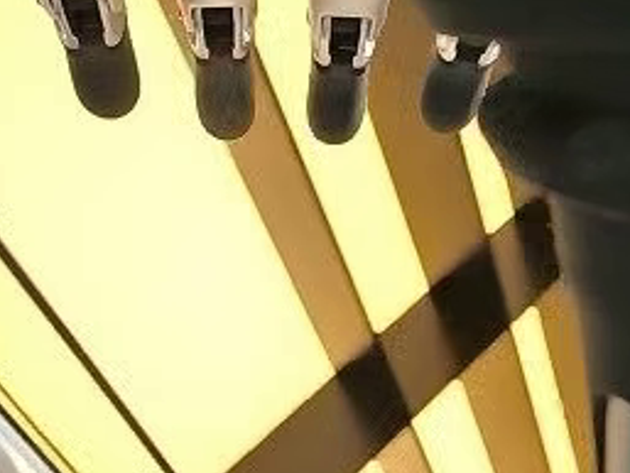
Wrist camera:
the depth at pixel (x=192, y=13)? No need to be exact. -> Roughly 16 cm
is pixel (x=601, y=8) closer than 10 cm to the camera
(yes/no) -> Yes
Where along the depth axis is pixel (x=520, y=1), counting from the camera? No need to be exact. -> Roughly 6 cm
How much distance separates the camera from pixel (x=94, y=84)? No need to be exact. -> Roughly 16 cm
